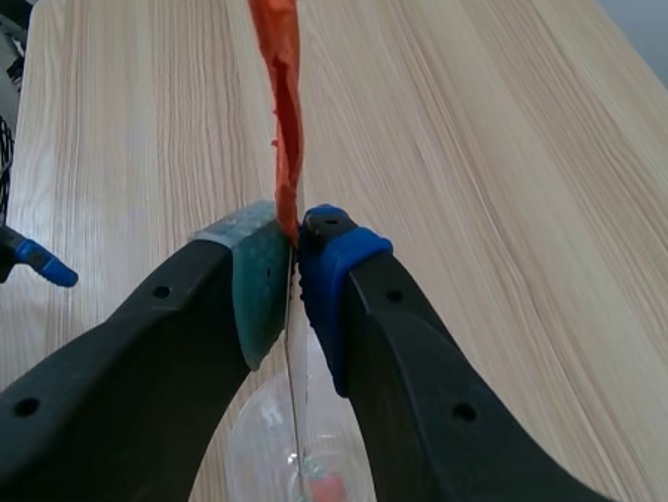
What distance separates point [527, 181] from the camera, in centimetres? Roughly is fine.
48 centimetres.
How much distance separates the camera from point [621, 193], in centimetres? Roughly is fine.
47 centimetres.
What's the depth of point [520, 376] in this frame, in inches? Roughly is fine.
16 inches.
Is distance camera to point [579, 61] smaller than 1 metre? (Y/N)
Y.
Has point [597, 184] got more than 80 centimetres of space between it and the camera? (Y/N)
N.
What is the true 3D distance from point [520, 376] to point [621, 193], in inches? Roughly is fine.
7 inches.
